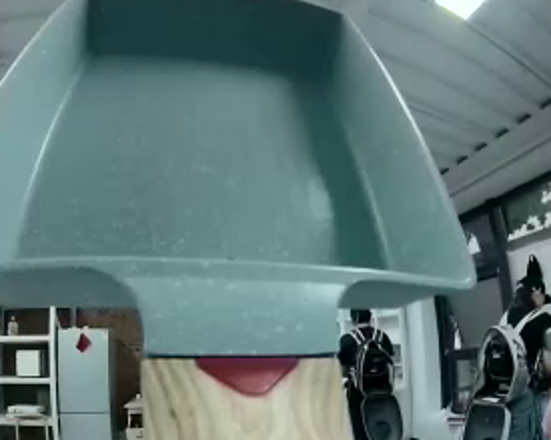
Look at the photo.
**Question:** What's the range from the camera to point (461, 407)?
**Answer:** About 2.70m

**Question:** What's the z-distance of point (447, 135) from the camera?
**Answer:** About 2.57m

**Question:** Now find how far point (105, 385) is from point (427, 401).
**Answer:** About 3.56m

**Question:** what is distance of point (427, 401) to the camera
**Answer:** About 2.83m

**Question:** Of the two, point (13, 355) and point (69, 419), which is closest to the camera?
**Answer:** Point (69, 419)

